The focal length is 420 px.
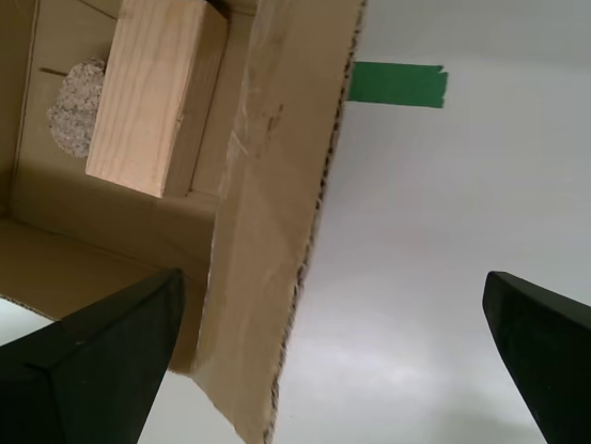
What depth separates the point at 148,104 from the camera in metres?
0.27

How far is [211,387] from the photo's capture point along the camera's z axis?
7.04 inches

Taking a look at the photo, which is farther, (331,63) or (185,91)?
(185,91)

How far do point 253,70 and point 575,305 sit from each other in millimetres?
136

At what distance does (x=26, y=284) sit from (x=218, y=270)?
0.501ft

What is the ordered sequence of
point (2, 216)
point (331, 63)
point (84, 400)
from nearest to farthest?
point (84, 400) → point (331, 63) → point (2, 216)

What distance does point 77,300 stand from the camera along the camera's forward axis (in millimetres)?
252

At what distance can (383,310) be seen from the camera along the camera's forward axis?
0.984ft

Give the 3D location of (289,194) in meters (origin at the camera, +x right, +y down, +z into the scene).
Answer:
(-0.002, -0.009, 0.132)

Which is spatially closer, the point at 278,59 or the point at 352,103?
the point at 278,59

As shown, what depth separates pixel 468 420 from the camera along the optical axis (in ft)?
0.96

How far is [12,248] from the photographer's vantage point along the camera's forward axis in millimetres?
302

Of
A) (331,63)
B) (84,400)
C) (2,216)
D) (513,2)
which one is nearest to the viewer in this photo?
(84,400)

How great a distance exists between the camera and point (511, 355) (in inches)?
3.69

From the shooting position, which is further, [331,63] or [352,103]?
[352,103]

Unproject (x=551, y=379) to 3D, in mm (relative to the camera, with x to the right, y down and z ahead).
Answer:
(51, 31, 82)

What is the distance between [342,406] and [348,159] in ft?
0.61

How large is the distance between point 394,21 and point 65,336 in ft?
0.90

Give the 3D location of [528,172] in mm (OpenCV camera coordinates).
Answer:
(150, -32, 264)

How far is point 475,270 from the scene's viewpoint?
11.01 inches

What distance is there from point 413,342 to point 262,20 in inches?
9.22

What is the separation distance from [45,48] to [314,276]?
27.7cm

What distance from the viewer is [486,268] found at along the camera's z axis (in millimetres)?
278
